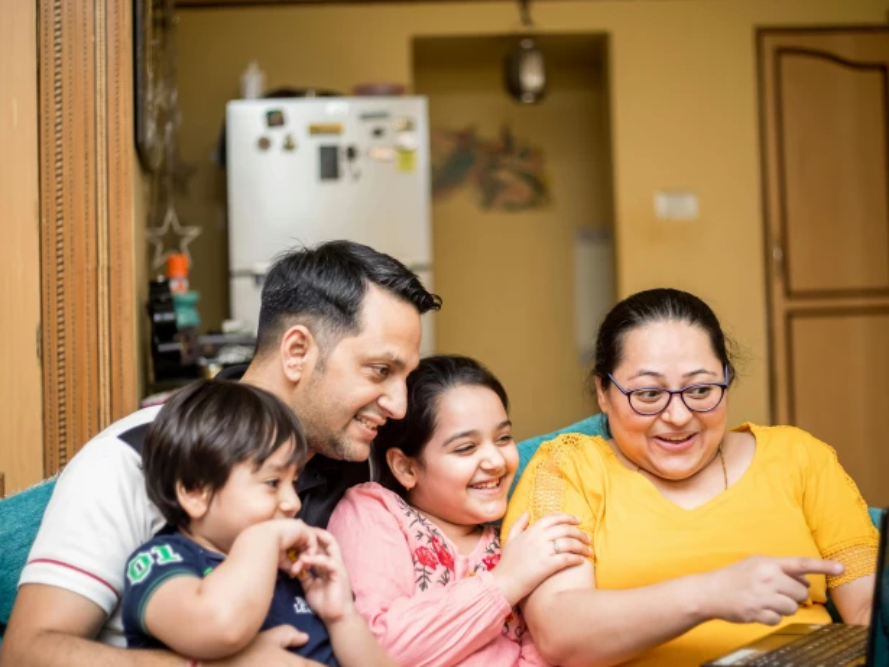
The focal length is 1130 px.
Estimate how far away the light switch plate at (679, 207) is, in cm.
552.0
